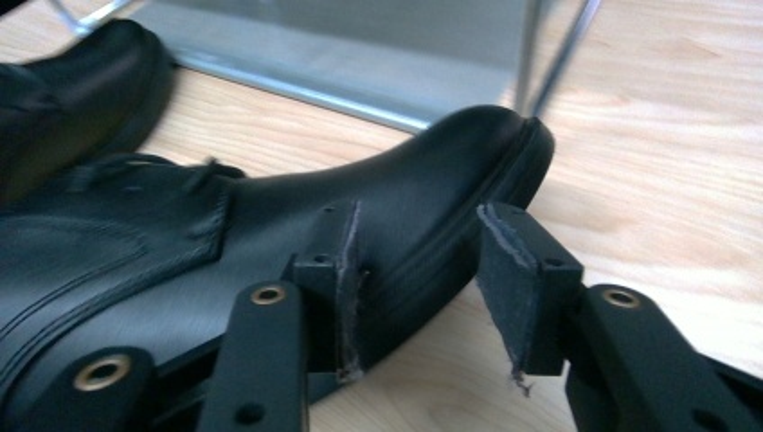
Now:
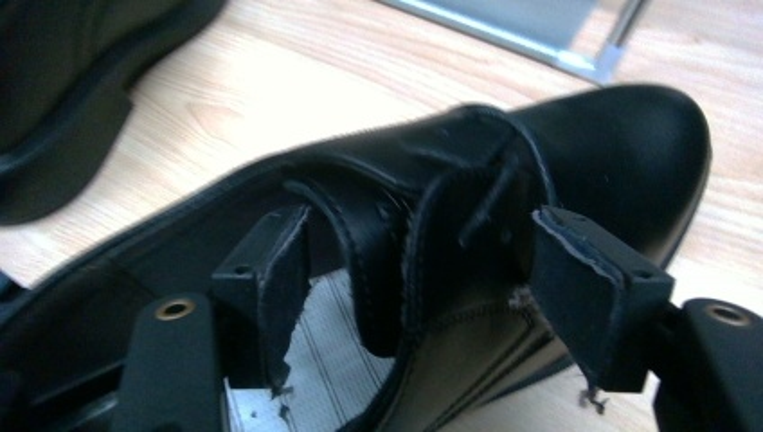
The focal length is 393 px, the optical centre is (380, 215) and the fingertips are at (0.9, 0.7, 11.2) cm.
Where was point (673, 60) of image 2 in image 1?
[598, 125]
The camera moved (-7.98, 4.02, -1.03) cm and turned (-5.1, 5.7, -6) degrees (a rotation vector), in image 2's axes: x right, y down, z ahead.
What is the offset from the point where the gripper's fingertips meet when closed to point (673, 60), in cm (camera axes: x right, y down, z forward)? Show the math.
Match in image 1: (598, 125)
Lens distortion: small
With the camera's turn undone = (598, 125) rotated by (5.1, -5.7, 6) degrees = (563, 114)
Parallax in x = 563 − 673 = -110 px
Pixels from centre = 563 − 380 = 183 px
Depth = (focal length × move right − pixels from centre × move ahead) / parallax = (393 × (-7.98) − 183 × (-1.03)) / (-110) = (-3136.14 − (-188.49)) / (-110) = -2947.65 / (-110) = 26.8 cm
Right of the camera ≈ 20.2 cm
Down from the camera ≈ -10.7 cm
Offset = (right, down, depth) − fingertips = (20.2, -10.7, 26.8) − (0.9, 0.7, 11.2) = (19.3, -11.4, 15.6) cm
Between the fingers? no
